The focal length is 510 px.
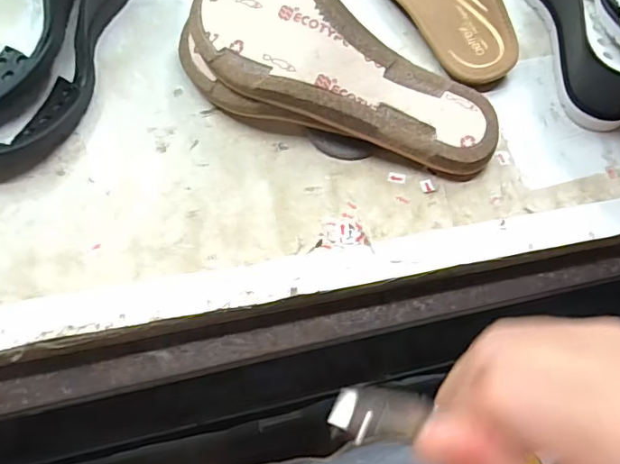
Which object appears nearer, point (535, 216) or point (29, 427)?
point (535, 216)

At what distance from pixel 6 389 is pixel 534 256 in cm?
31.2

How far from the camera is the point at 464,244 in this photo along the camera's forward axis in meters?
0.31

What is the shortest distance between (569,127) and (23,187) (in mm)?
362

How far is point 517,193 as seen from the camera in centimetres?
32.0

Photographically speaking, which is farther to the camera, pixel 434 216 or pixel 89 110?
pixel 89 110

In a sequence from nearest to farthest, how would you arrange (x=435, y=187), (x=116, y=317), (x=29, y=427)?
1. (x=116, y=317)
2. (x=435, y=187)
3. (x=29, y=427)

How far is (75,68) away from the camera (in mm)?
354

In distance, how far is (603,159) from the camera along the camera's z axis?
1.088ft

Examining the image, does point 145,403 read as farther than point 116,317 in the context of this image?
Yes

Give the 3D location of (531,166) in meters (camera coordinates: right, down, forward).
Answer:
(0.151, -0.045, 0.328)

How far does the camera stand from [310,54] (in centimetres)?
30.1

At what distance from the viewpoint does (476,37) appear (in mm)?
362

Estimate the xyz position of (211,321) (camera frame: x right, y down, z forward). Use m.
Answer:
(-0.053, 0.048, 0.291)

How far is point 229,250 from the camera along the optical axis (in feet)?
1.00

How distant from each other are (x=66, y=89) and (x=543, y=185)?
1.065ft

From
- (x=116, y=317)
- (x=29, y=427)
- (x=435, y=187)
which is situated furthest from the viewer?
(x=29, y=427)

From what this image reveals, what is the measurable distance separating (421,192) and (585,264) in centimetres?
13.0

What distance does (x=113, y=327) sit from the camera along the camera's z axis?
28.8 centimetres

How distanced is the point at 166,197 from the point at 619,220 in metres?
0.29

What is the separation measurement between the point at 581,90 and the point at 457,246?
0.473 ft

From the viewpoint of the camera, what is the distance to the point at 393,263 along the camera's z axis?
0.30m

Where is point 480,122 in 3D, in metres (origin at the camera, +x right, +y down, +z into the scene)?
(0.110, -0.071, 0.310)
